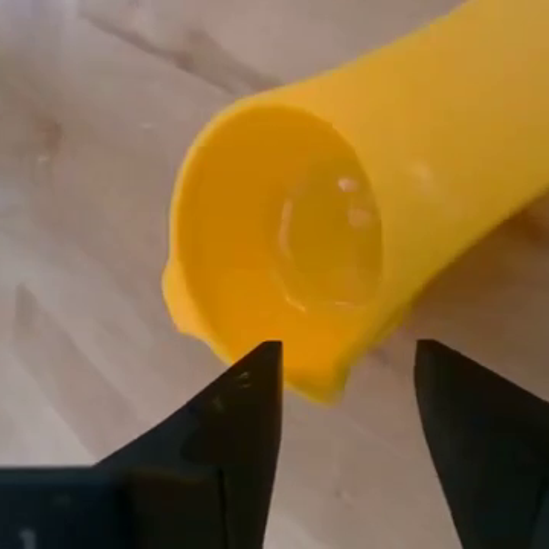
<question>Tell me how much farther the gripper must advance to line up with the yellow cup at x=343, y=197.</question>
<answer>2.6 centimeters</answer>
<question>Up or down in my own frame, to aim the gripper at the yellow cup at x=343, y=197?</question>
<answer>up</answer>
